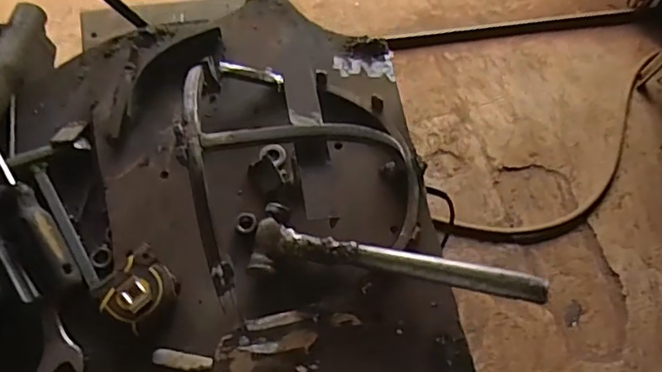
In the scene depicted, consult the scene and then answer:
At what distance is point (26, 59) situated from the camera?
0.59 meters

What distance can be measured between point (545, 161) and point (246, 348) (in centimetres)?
119.9

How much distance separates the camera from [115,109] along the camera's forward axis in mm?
541

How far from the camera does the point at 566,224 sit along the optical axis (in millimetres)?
1409

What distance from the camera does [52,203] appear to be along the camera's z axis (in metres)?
0.51

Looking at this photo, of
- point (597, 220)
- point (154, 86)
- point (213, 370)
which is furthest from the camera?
point (597, 220)

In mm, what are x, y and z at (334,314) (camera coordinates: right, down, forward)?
(3, 106, 467)

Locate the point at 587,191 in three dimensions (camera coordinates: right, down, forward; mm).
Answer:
(651, 14, 1430)

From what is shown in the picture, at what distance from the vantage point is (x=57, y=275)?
0.47 metres

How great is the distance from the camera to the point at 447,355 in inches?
17.72

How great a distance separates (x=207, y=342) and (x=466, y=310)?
0.96 metres

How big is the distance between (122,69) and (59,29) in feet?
3.69

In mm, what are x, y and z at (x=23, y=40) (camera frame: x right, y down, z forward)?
(-315, -149, 577)

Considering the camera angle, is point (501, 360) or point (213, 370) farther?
point (501, 360)

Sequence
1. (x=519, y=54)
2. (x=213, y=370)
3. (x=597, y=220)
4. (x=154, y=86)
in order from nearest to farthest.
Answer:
(x=213, y=370)
(x=154, y=86)
(x=597, y=220)
(x=519, y=54)

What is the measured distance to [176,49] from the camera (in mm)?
555

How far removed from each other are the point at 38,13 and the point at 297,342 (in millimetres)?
444

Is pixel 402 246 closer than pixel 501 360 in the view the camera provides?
Yes

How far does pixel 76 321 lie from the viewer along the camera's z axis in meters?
0.47

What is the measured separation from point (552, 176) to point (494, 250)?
10.27 inches

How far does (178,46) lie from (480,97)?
1.11m

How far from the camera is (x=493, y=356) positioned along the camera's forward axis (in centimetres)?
127.5
